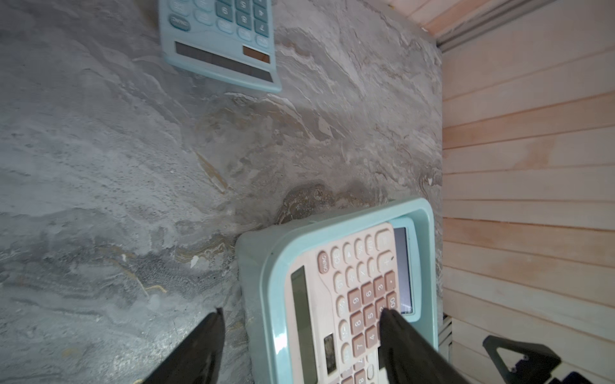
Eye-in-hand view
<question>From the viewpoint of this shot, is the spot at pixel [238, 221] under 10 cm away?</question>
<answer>no</answer>
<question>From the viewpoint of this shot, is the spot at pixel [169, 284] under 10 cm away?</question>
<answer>no</answer>
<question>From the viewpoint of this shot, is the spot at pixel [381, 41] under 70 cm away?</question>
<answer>yes</answer>
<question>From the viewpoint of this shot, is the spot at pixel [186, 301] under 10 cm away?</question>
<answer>no</answer>
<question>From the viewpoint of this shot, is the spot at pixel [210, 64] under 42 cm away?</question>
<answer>yes</answer>
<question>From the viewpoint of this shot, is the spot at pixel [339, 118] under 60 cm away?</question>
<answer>yes</answer>
